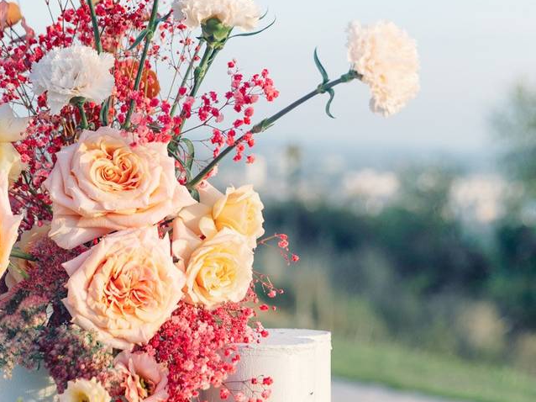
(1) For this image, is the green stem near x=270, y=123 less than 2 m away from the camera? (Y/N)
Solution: Y
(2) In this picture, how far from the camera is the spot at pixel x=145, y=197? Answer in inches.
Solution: 40.1
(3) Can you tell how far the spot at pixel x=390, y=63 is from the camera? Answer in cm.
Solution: 105.4
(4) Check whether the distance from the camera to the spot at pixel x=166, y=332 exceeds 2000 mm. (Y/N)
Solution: N
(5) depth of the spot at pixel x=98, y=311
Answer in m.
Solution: 1.022
